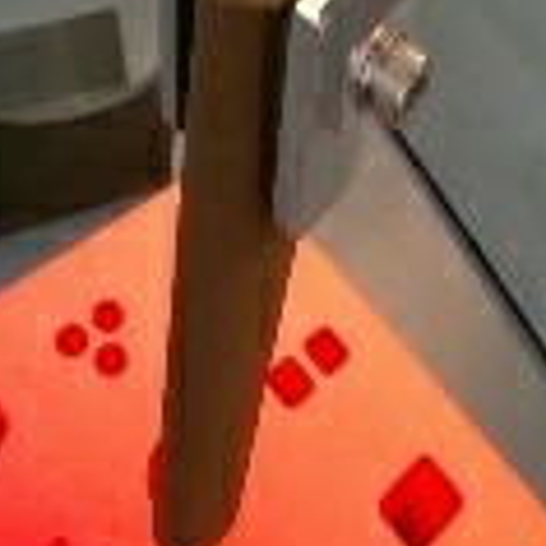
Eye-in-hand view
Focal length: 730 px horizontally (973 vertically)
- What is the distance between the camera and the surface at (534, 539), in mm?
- 318 mm
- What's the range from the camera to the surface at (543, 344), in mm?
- 442 mm
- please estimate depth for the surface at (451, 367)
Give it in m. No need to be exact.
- 0.42 m
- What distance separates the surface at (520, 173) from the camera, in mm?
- 474 mm
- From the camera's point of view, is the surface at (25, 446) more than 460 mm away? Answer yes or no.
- no
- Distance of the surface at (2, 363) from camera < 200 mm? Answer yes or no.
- no
